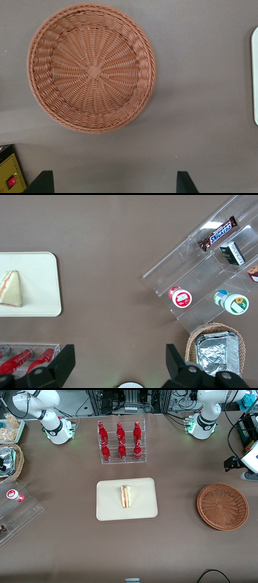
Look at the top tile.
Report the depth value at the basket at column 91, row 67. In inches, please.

around 20.6 in

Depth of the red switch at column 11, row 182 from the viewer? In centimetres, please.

around 54.1 cm

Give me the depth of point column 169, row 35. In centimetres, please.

around 50.7 cm

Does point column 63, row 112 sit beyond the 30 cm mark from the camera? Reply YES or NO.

YES

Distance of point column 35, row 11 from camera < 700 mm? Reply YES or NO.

YES

